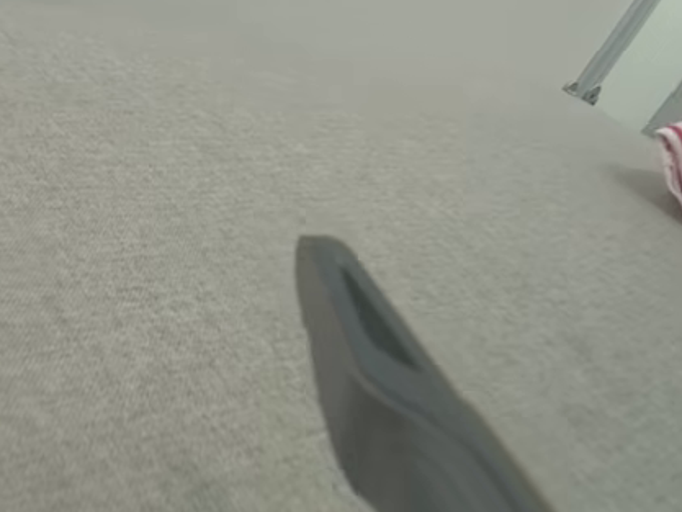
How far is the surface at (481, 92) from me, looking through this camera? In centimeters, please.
44.7 centimeters, roughly.
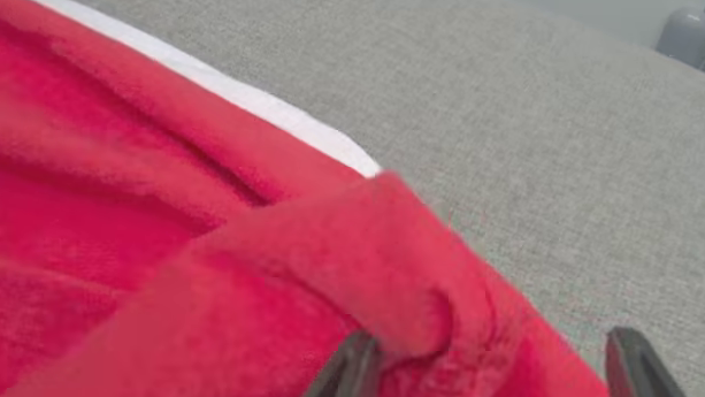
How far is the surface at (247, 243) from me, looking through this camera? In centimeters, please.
12.2 centimeters, roughly.
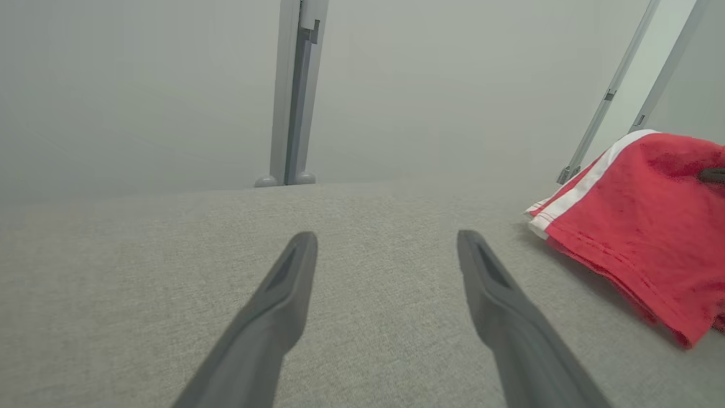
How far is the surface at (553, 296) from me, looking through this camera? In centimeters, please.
24.9 centimeters, roughly.
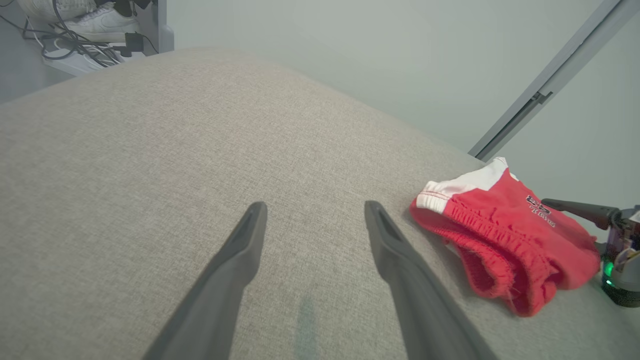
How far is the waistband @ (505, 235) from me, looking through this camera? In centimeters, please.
18.0 centimeters, roughly.
